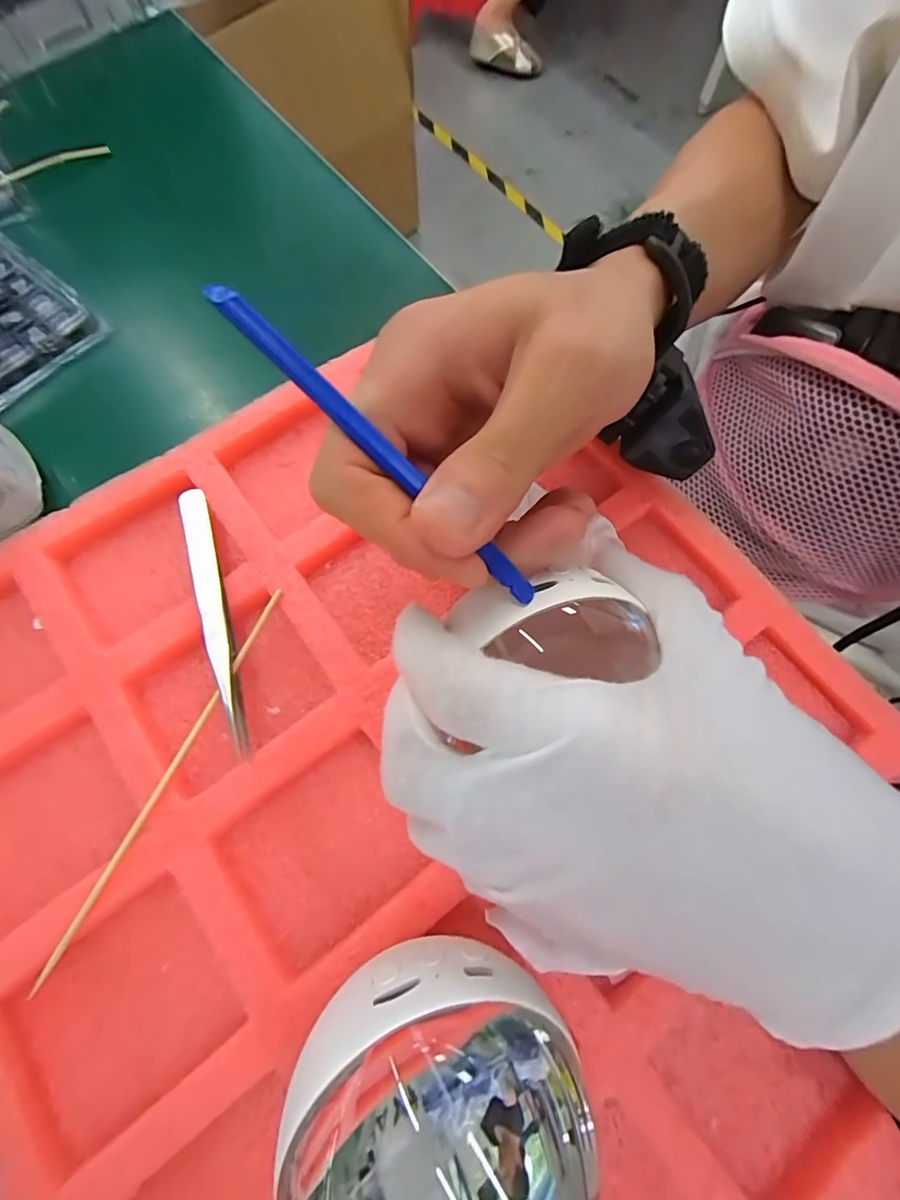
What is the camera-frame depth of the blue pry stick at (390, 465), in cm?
12.0
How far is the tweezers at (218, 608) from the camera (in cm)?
19.0
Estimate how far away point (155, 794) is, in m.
0.17
